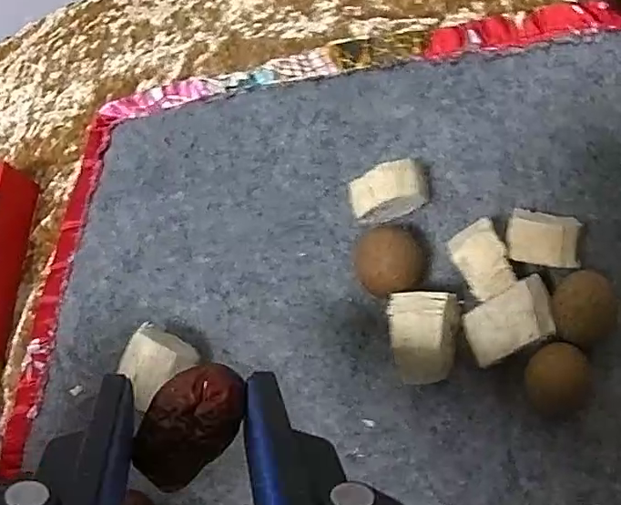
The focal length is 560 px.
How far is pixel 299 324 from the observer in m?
0.202

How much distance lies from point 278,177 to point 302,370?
0.079 m

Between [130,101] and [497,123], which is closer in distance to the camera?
[497,123]

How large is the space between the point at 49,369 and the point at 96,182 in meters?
0.097

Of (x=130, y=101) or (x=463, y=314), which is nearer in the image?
(x=463, y=314)

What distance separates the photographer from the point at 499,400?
168 millimetres

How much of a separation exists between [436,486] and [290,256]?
0.100 meters

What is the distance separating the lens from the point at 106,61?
31.7 centimetres

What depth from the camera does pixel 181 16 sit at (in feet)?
0.995

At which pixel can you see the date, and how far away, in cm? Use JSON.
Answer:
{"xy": [190, 426], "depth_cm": 10.9}

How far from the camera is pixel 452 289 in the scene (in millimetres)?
184

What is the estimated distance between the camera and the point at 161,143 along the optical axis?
0.255 m

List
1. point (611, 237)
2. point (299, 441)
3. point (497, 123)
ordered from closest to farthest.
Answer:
point (299, 441)
point (611, 237)
point (497, 123)

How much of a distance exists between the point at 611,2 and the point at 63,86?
31.1cm

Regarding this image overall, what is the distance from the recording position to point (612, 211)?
0.171 m

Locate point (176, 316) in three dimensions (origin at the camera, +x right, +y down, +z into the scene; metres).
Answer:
(-0.053, 0.026, 0.219)

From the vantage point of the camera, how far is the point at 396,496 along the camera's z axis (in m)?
0.165

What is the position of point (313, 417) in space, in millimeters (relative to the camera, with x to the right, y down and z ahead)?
(2, 56, 188)
